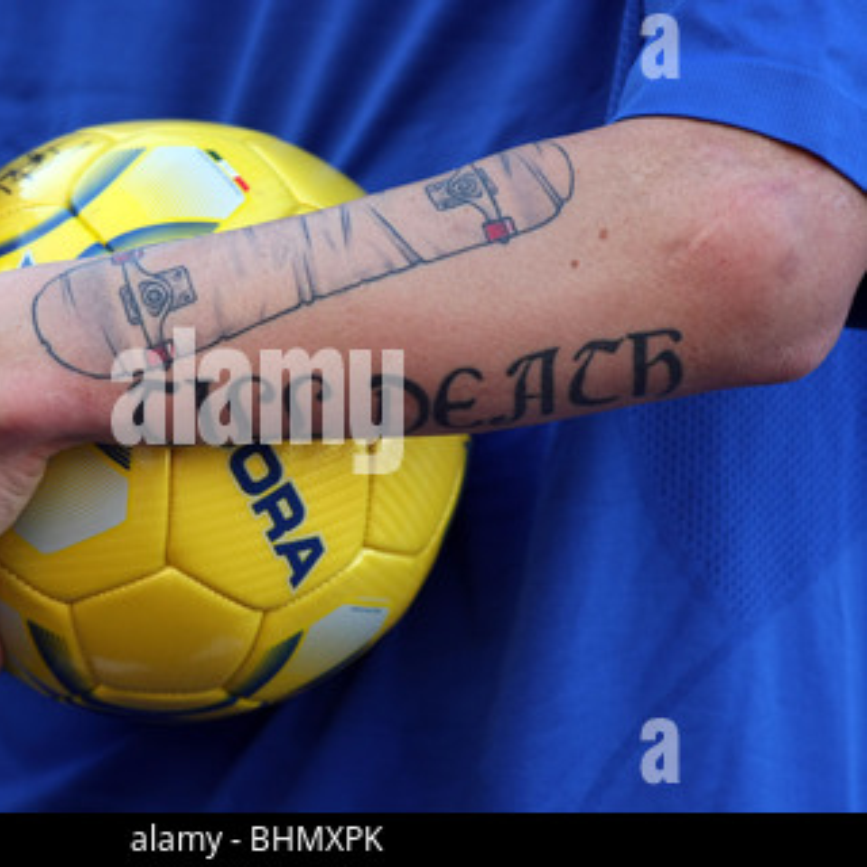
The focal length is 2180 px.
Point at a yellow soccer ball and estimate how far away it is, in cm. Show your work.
Pixel: (185, 518)
Edge pixels: (98, 128), (250, 708)
Size in the image = sqrt((250 - 98)^2 + (708 - 128)^2) = 600 px
Real size ≈ 22.0 cm
Depth = focal length * real size / size in the image = 2180 * 22.0 / 600 = 79.9 cm
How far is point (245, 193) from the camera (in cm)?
80.6
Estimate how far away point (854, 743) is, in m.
0.861
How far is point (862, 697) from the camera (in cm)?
87.4
